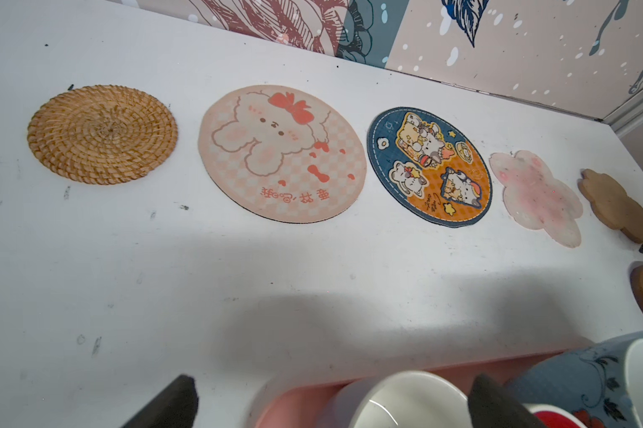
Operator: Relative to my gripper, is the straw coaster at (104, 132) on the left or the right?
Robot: left
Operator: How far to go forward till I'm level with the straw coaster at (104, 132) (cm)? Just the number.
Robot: 19.5
